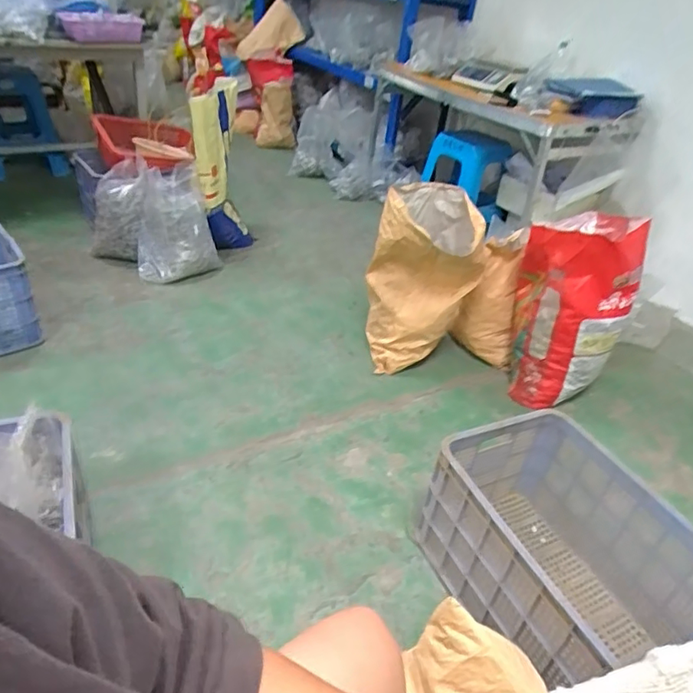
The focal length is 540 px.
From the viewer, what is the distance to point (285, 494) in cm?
129.9

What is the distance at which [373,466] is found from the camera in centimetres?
138.4

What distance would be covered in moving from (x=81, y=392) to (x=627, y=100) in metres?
2.212

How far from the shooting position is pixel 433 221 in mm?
1651

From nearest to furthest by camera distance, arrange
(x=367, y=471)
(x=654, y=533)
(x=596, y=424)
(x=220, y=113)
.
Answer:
(x=654, y=533)
(x=367, y=471)
(x=596, y=424)
(x=220, y=113)

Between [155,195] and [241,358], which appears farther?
[155,195]

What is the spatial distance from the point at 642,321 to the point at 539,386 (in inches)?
29.90

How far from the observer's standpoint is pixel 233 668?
0.266m

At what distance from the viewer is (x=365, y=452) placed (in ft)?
4.659

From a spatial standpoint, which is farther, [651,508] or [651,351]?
[651,351]

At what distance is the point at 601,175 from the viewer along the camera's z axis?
2.150 m

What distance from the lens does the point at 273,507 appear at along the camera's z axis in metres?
1.264

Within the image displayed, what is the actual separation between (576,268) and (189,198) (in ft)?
4.502

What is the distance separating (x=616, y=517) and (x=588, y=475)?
9.8 cm

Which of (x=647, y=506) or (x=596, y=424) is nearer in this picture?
(x=647, y=506)

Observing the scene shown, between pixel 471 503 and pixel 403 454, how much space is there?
42.7 cm

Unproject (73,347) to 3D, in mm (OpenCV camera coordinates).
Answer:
(-899, 4, 1769)

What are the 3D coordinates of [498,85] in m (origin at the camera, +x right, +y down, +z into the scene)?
(0.640, -1.098, 2.256)

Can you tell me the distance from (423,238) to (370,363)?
46.4 centimetres

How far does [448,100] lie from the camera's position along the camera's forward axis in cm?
232.8

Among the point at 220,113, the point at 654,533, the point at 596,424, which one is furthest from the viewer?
the point at 220,113

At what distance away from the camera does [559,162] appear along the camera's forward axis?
210.5cm

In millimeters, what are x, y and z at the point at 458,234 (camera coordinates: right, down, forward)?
(348, -350, 1674)
